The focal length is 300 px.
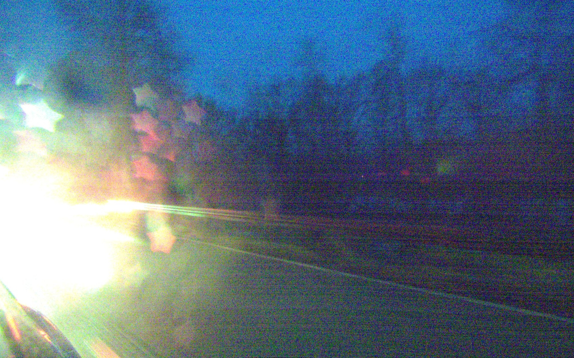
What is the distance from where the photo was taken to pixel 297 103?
1672 millimetres

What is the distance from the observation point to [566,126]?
24591 millimetres

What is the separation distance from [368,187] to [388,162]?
8005 millimetres

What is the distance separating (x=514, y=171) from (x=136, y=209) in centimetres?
2863

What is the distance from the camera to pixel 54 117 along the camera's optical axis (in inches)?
1212

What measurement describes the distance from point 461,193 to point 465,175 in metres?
1.59

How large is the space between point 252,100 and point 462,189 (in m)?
26.7

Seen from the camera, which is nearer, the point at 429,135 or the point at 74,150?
the point at 74,150

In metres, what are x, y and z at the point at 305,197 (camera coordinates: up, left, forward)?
(-2.20, -2.55, 33.75)

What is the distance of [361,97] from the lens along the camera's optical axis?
1.37 meters

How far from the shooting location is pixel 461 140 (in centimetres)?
2756

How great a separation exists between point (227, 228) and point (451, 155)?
739 inches

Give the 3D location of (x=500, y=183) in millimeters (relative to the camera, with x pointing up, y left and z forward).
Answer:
(-395, -15741, 21498)

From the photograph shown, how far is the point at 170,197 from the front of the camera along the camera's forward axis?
196 feet

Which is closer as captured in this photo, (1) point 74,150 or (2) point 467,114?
(2) point 467,114

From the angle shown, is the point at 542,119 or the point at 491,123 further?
the point at 542,119

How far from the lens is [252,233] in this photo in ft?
118

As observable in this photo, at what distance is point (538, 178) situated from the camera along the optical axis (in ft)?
67.6

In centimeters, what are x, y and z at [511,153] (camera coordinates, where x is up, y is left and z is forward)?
(200, -1924, 2502)

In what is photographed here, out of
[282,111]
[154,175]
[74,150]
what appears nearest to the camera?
[282,111]

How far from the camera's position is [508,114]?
82.5ft

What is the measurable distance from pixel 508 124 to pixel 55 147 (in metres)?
47.4

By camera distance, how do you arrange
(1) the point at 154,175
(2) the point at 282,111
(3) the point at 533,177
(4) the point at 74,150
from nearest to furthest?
(2) the point at 282,111
(3) the point at 533,177
(4) the point at 74,150
(1) the point at 154,175
